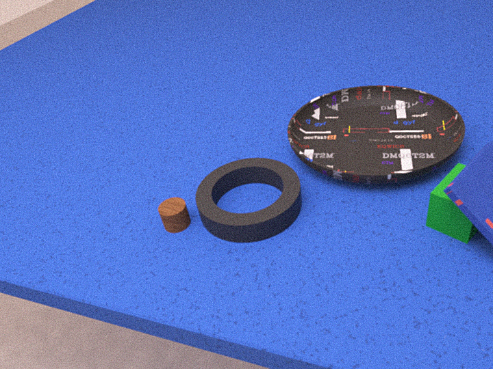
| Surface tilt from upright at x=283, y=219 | 0° |
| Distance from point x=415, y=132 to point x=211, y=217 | 11 inches |
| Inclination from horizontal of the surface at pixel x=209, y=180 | 0° |
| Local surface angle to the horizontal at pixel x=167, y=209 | 0° |
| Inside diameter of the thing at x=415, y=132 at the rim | 7 inches |
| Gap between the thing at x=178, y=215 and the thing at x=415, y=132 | 5 inches |
